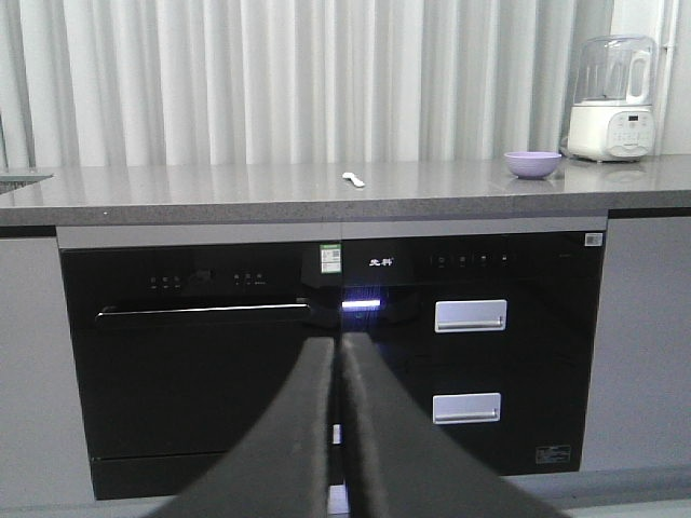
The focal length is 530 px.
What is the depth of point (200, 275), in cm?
113.9
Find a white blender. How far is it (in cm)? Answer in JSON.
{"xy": [612, 126], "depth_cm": 149.8}
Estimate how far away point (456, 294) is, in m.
1.20
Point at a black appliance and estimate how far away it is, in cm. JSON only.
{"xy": [481, 321], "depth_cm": 122.0}
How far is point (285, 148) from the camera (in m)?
1.73
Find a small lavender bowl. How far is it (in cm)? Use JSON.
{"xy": [526, 164], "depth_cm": 129.4}
